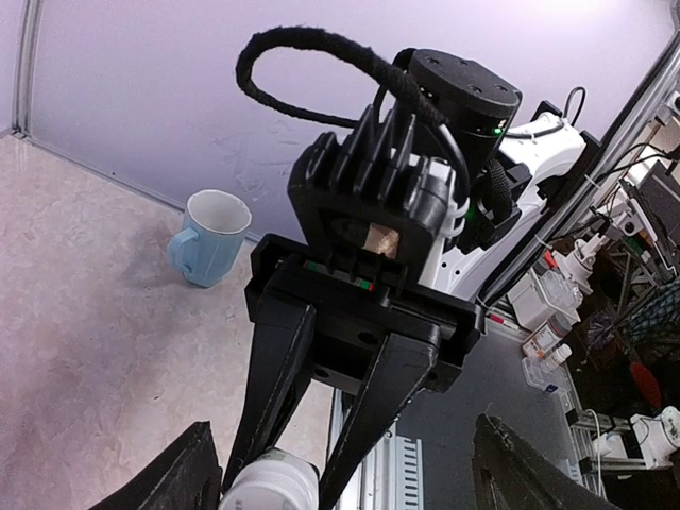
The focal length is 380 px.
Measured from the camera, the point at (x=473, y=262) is 40.6 centimeters away.
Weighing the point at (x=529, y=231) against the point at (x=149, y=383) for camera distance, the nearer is the point at (x=149, y=383).
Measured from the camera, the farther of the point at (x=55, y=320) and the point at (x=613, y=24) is the point at (x=613, y=24).
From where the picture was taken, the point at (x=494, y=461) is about 7.8 centimeters away.
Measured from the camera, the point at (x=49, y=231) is 41.2 centimeters away.
